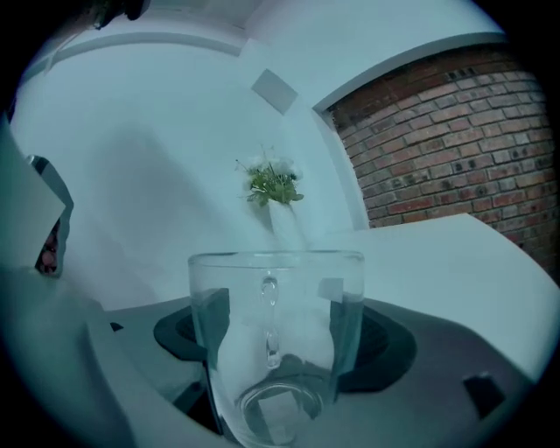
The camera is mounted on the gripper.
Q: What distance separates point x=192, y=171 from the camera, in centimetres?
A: 31.1 cm
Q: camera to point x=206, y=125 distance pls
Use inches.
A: 13.5 in
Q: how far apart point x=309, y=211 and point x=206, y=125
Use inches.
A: 20.3 in
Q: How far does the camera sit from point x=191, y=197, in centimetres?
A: 30.3 cm
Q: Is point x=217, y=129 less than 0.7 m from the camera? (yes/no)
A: Yes
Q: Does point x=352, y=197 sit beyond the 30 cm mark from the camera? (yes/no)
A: Yes
